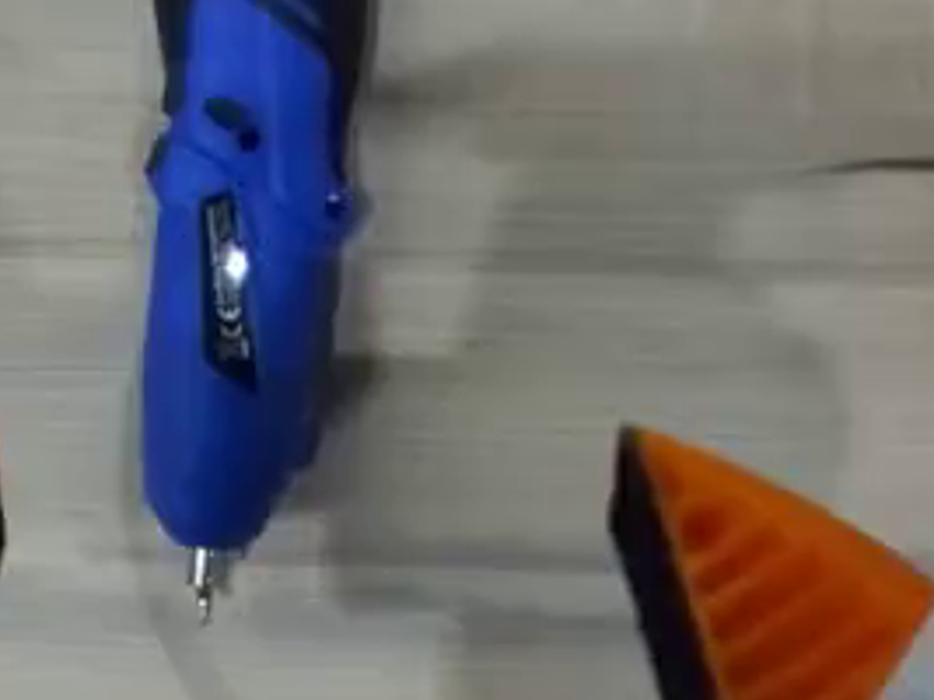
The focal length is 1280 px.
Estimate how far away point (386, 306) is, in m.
0.370
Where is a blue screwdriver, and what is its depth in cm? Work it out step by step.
Pixel: (250, 176)
Opposite edges: (150, 196), (356, 204)
Size in the image = √((356 - 150)² + (204 - 196)²) = 206 px
Actual size ≈ 5.4 cm
Depth = focal length · actual size / size in the image = 1280 · 5.4 / 206 = 33.6 cm
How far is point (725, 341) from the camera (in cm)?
36.7
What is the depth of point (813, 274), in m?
0.363
